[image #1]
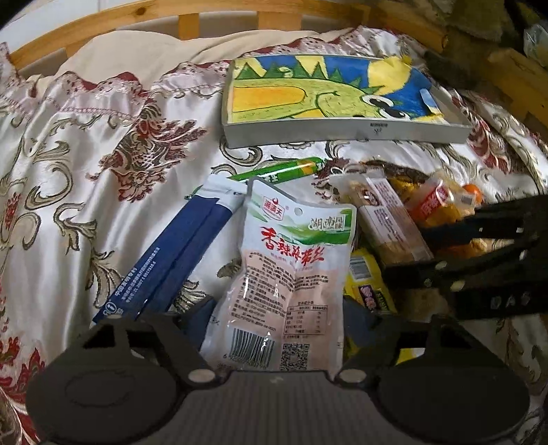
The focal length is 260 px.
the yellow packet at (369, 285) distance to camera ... 17.3 centimetres
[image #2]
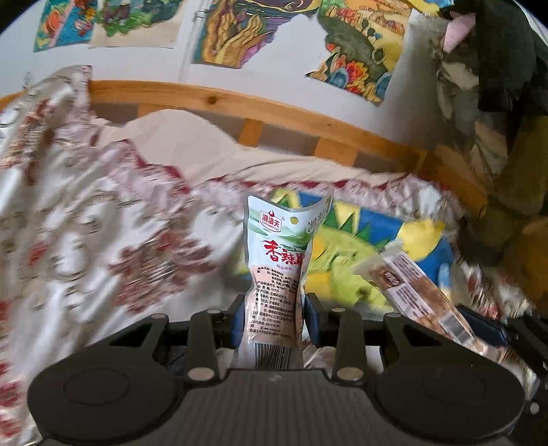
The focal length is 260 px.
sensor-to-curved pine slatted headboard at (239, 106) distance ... 52.1 centimetres
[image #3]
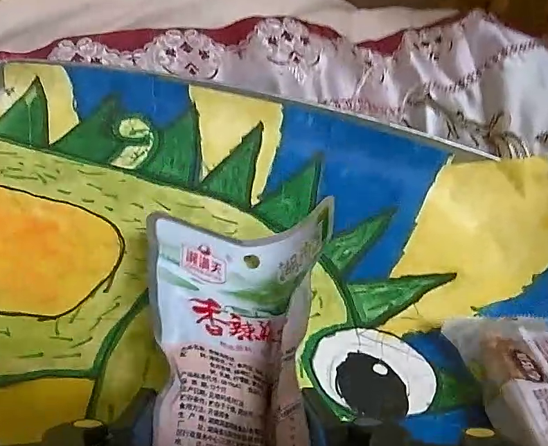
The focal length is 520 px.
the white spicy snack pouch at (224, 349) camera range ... 14.8 centimetres
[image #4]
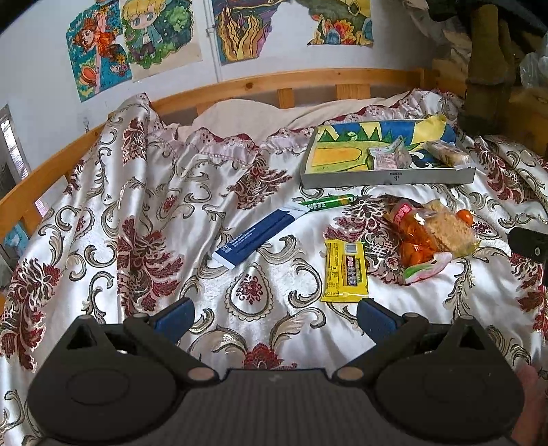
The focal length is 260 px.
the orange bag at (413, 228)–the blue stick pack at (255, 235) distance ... 22.3 centimetres
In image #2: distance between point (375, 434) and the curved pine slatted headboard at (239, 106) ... 60.0 centimetres
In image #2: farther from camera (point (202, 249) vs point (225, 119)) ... Point (225, 119)
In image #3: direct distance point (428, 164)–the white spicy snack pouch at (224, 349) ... 18.6 centimetres
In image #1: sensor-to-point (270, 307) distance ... 15.5 centimetres
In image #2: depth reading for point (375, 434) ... 3.8 centimetres
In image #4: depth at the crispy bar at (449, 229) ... 30.9 centimetres
